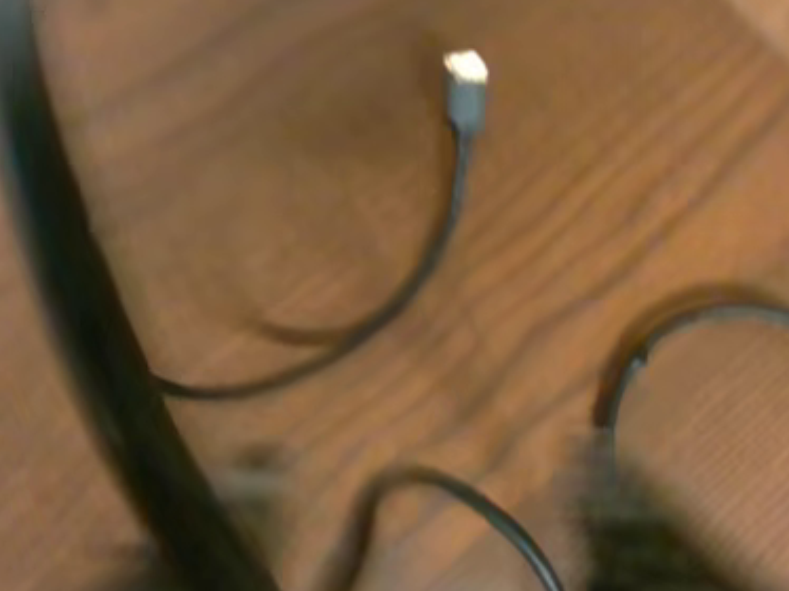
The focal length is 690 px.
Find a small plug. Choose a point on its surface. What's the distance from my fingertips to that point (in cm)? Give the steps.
Where the fingertips would meet: at (410, 522), depth ≈ 9.5 cm
Small plug: at (467, 70), depth ≈ 30.5 cm
Ahead = object depth − fingertip depth = 30.5 − 9.5 = 21.0 cm
Right of the fingertips ≈ 2.5 cm
Down from the fingertips ≈ -12.4 cm
Straight-line distance = √(ahead² + right² + down²) = √(21.0² + 2.5² + (-12.4)²) = 24.5 cm
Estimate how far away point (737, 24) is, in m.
0.33
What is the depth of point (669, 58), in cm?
32.6
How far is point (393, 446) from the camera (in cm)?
28.5
